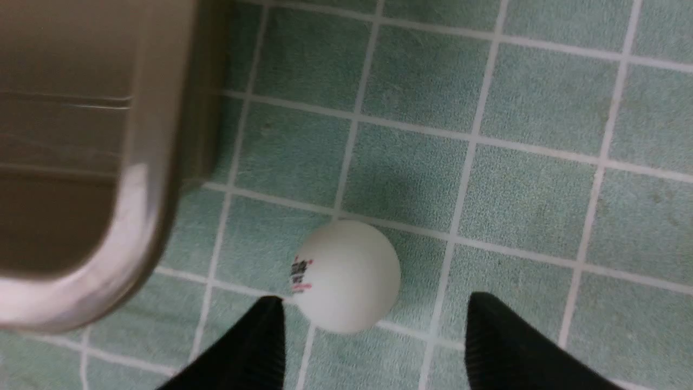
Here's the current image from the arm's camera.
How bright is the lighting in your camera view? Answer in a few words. Fairly dim
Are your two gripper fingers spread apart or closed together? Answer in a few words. Spread apart
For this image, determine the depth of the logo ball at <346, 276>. 17.0 centimetres
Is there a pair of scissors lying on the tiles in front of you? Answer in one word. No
